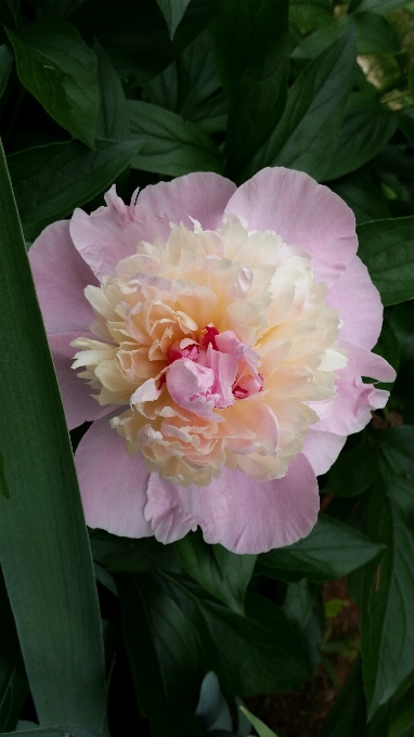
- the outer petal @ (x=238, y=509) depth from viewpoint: 0.369 m
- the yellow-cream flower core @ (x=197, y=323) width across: 0.096 m
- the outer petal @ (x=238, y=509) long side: 0.066 m
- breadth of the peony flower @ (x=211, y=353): 0.134 m
